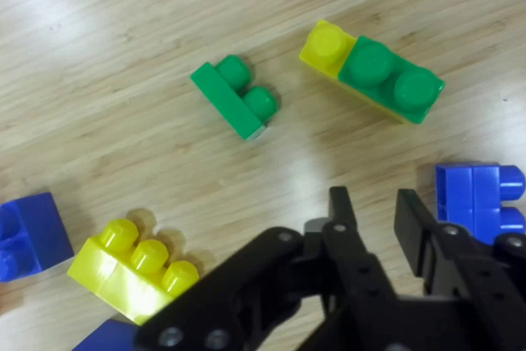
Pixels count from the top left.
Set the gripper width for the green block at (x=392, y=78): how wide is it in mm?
about 32 millimeters
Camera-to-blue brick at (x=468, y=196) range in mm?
about 274 millimeters
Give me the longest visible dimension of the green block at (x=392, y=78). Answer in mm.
about 59 millimeters
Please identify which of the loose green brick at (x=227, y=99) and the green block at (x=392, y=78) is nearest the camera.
the green block
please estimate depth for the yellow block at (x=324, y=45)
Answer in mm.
about 247 millimeters
